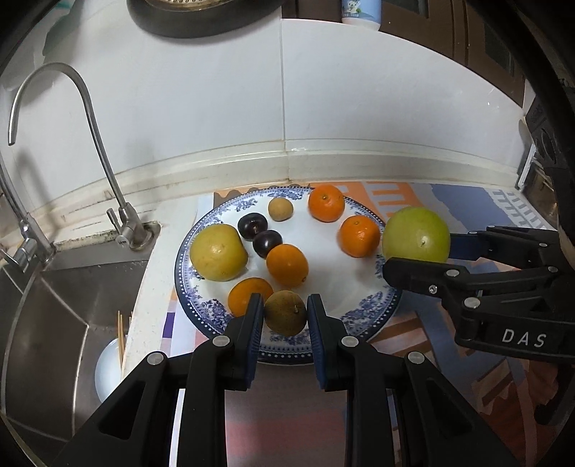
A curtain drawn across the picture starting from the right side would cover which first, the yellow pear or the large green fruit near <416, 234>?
the large green fruit

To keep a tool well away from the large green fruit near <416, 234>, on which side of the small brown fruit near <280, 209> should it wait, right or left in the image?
left

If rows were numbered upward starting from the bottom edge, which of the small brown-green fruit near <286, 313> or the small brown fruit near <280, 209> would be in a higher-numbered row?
the small brown fruit

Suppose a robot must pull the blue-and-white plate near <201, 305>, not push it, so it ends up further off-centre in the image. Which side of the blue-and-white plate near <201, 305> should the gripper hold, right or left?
left

